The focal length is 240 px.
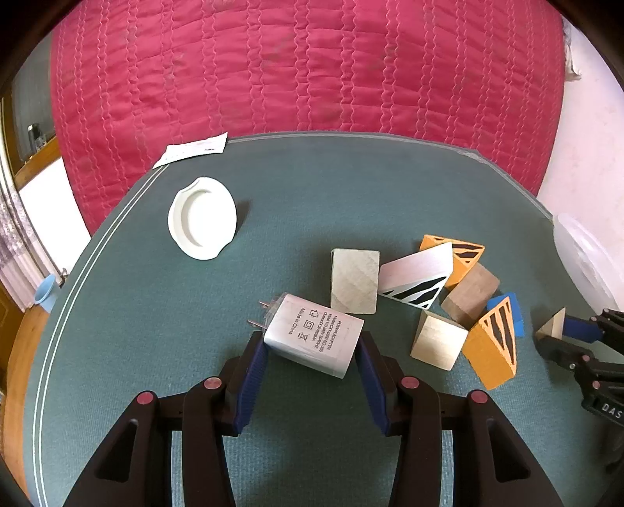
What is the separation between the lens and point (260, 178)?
28.8 cm

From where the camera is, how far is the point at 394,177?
297 millimetres

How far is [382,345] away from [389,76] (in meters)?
0.576

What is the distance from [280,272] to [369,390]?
113 millimetres

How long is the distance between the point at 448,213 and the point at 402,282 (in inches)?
6.18

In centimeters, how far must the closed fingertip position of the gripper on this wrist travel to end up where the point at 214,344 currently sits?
6.2

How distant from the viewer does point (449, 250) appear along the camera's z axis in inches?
5.33

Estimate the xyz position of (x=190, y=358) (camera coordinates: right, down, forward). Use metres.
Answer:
(-0.076, 0.052, 0.129)

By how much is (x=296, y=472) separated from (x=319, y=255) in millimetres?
151

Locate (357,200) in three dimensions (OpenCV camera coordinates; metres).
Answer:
(0.047, -0.080, 0.250)

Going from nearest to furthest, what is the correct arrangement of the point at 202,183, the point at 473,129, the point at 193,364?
the point at 193,364 → the point at 202,183 → the point at 473,129

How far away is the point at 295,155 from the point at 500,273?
1.061ft

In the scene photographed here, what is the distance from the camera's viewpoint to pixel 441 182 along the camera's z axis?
30.3 centimetres

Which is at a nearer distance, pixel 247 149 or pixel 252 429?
pixel 252 429

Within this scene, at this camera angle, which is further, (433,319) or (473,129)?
(473,129)

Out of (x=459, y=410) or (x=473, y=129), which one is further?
(x=473, y=129)

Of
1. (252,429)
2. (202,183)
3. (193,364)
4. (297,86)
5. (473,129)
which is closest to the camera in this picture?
(252,429)

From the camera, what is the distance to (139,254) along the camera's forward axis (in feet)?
0.629

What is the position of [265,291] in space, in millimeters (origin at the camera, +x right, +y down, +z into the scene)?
(-33, 12, 165)

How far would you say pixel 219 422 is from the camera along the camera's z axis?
6.2 cm

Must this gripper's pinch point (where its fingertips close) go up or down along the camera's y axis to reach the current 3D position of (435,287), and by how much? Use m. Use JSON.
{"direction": "up", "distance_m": 0.027}

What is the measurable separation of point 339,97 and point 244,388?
1.859 feet

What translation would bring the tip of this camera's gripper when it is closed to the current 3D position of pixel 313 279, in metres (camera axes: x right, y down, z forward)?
(0.000, -0.031, 0.042)

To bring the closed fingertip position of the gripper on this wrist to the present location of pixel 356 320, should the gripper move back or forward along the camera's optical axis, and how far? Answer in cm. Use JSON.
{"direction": "back", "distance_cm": 1.8}

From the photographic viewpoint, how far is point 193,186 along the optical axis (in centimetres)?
15.9

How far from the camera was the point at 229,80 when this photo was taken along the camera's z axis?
1.205ft

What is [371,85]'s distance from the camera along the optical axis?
41.1cm
